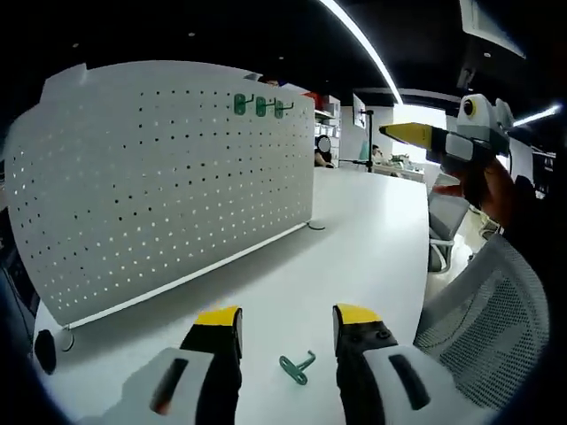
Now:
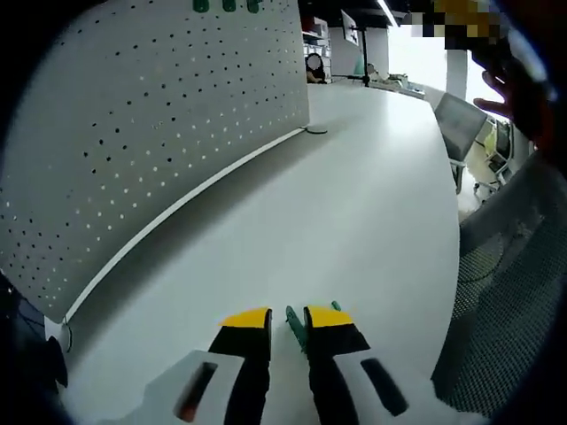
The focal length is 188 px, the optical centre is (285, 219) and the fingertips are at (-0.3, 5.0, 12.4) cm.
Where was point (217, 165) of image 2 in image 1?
[224, 253]
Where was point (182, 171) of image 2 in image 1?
[196, 253]
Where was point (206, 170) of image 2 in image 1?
[215, 256]
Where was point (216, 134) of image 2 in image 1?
[226, 228]
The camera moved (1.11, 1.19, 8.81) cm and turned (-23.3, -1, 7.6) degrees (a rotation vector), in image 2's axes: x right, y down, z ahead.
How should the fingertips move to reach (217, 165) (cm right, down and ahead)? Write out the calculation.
Same point in image 1: (224, 253)
Lens distortion: too large to triangulate
Estimated depth ≈ 28.8 cm
Right of the camera ≈ -11.3 cm
Down from the camera ≈ -9.0 cm
Offset = (right, down, depth) - fingertips = (-11.3, -9.0, 28.8) - (-0.3, 5.0, 12.4) = (-11.0, -14.0, 16.4) cm
Between the fingers? no
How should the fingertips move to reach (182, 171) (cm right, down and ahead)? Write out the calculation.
Same point in image 1: (196, 253)
Lens distortion: too large to triangulate
Estimated depth ≈ 24.2 cm
Right of the camera ≈ -15.2 cm
Down from the camera ≈ -7.1 cm
Offset = (right, down, depth) - fingertips = (-15.2, -7.1, 24.2) - (-0.3, 5.0, 12.4) = (-14.9, -12.1, 11.8) cm
Between the fingers? no
